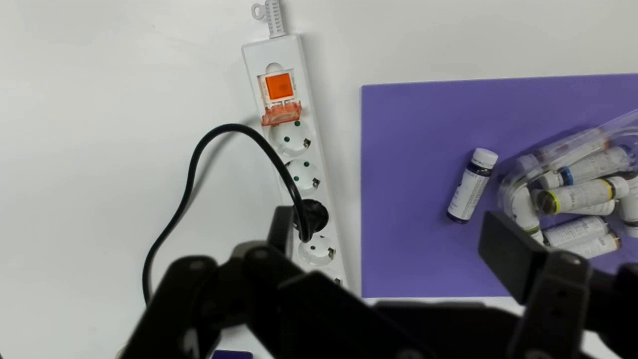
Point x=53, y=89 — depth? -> 14.3 in, roughly.
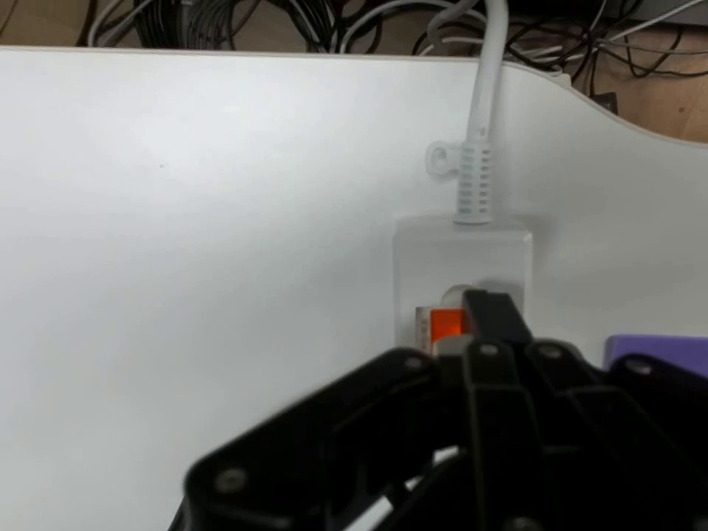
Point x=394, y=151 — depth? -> 8.5 in, roughly.
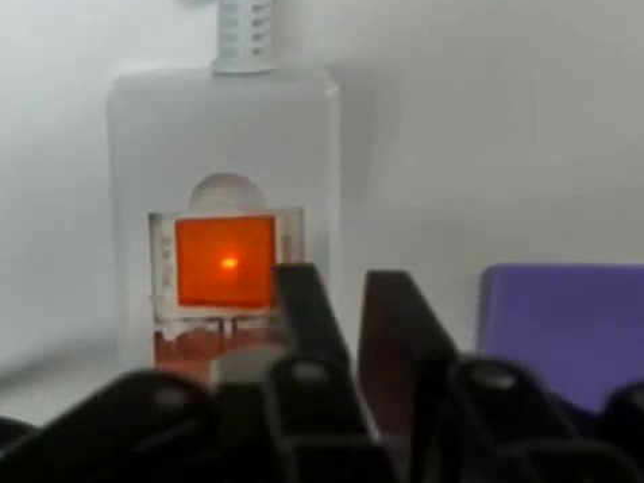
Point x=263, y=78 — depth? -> 8.2 in, roughly.
